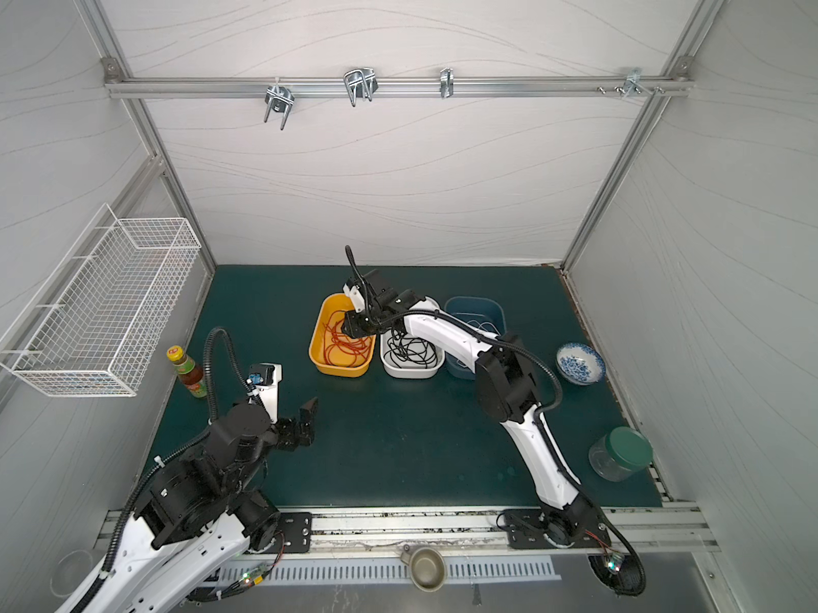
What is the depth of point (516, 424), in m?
0.61
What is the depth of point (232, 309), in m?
1.12
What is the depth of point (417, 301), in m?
0.73
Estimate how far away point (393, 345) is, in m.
1.01
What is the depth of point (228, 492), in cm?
48.1
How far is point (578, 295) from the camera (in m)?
1.23
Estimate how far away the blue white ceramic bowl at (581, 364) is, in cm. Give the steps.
Endpoints: (581, 343), (581, 385)
True span ~ 10.9 cm
Apparent span = 385 - 343 = 42 px
Focal length ~ 370 px
Distance = focal length * true span / apparent span = 370 * 10.9 / 42 = 96.0 cm
